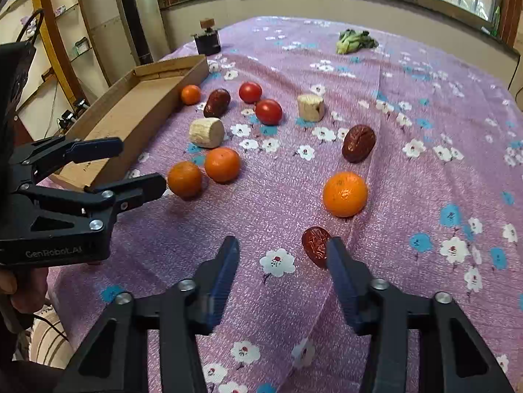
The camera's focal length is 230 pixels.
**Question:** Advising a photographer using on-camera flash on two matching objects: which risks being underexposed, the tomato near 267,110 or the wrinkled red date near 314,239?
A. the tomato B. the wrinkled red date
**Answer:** A

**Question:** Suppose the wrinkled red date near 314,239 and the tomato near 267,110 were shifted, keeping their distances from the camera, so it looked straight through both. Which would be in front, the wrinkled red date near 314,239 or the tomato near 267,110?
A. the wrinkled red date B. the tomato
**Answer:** A

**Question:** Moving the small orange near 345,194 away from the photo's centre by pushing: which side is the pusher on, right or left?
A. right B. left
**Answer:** B

